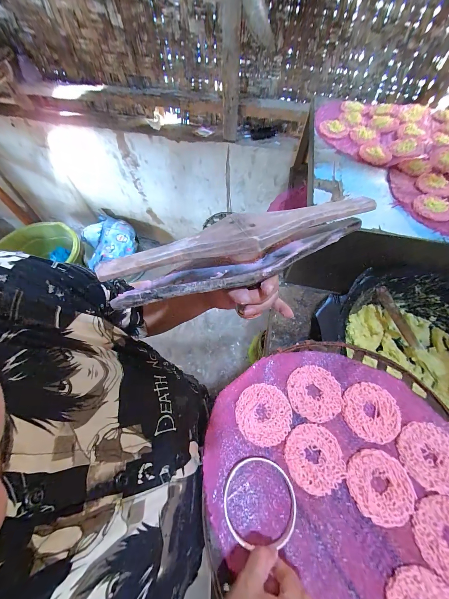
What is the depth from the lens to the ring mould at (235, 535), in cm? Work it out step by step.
Opposite edges: (250, 456), (250, 551)
Physical size parallel to the image plane ≈ 11.7 cm
Apparent size = 551 - 456 = 95 px
Focal length ≈ 230 px
Depth = focal length × physical size / apparent size = 230 × 11.7 / 95 = 28.3 cm
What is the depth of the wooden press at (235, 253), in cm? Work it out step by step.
Opposite edges: (96, 276), (375, 206)
Physical size parallel to the image plane ≈ 27.1 cm
Apparent size = √((375 - 96)² + (276 - 206)²) = 288 px
Depth = focal length × physical size / apparent size = 230 × 27.1 / 288 = 21.6 cm
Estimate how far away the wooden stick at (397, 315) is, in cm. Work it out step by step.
Opposite edges: (378, 287), (415, 349)
Physical size parallel to the image plane ≈ 16.8 cm
Apparent size = √((415 - 378)² + (349 - 287)²) = 72 px
Depth = focal length × physical size / apparent size = 230 × 16.8 / 72 = 53.7 cm
